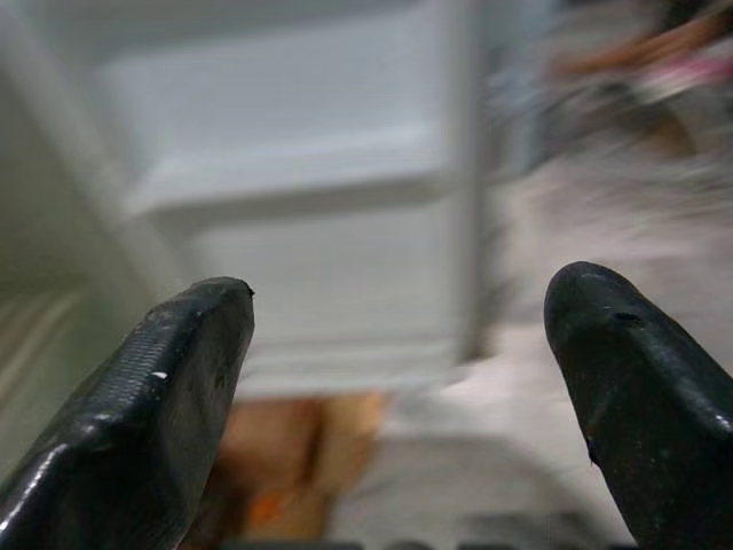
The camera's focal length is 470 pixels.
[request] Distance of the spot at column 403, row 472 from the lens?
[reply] 86.5 cm.
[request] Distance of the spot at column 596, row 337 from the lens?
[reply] 8.0 cm.
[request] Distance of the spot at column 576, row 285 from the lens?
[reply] 9.2 cm.
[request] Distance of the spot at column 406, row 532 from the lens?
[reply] 80.4 cm.
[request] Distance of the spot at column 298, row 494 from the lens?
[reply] 81.7 cm.
